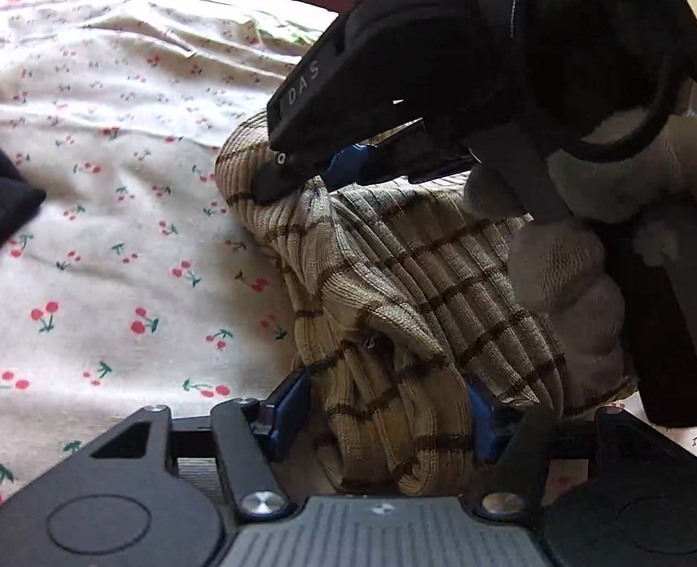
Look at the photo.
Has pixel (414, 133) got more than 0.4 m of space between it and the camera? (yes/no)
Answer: no
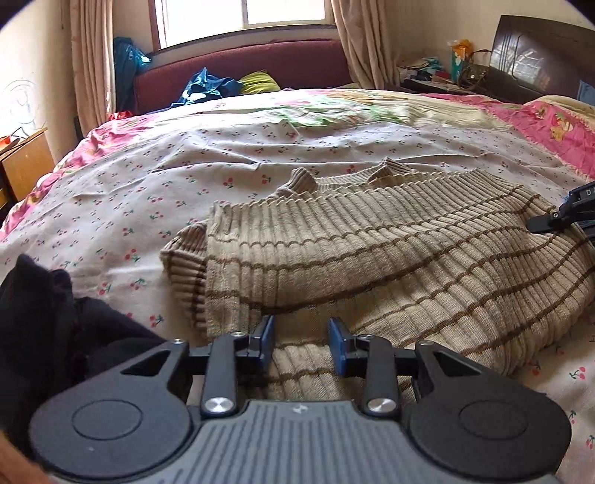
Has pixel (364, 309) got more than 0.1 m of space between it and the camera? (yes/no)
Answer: yes
